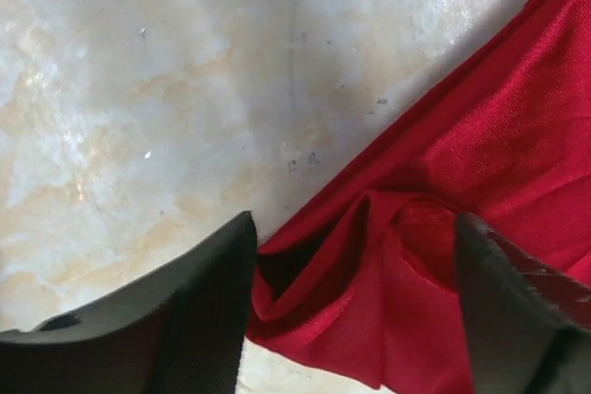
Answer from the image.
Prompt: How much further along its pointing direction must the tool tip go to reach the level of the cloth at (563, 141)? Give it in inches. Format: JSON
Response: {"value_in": 1.4}

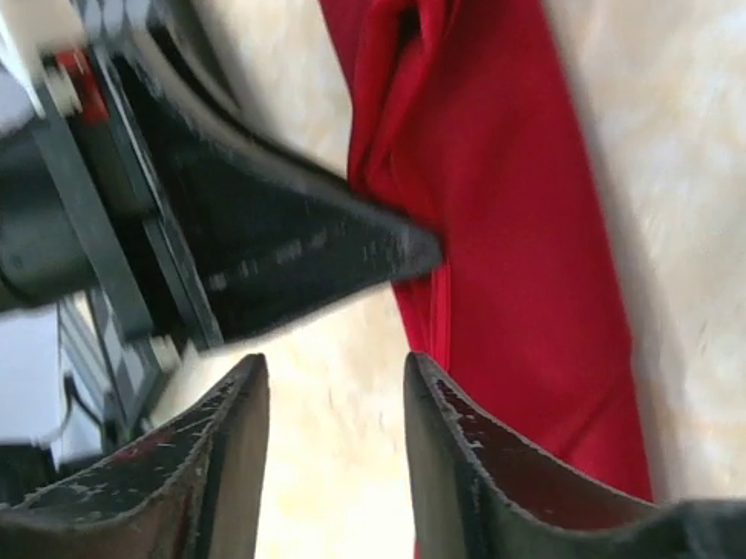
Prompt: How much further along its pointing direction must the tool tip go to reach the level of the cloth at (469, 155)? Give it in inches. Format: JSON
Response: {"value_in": 3.4}

